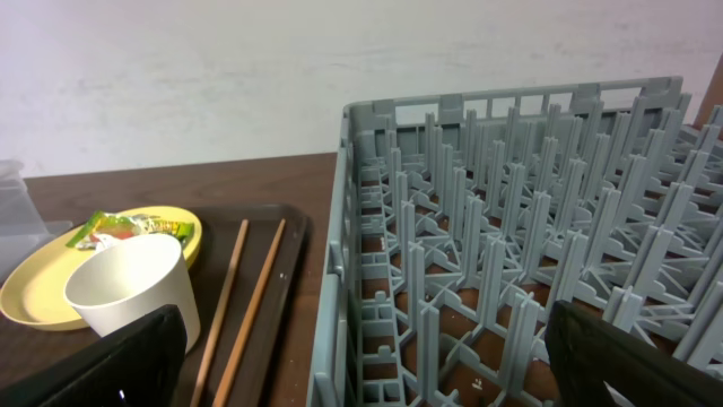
estimated depth of point (367, 165)	21 inches
closer: point (321, 97) or point (174, 268)	Point (174, 268)
point (174, 268) ↔ point (367, 165) distance	13 inches
point (704, 43) → point (321, 97) length	23 inches
distance camera to point (704, 43)	21 inches
point (581, 289) depth	12 inches
point (663, 85) z distance from camera	20 inches
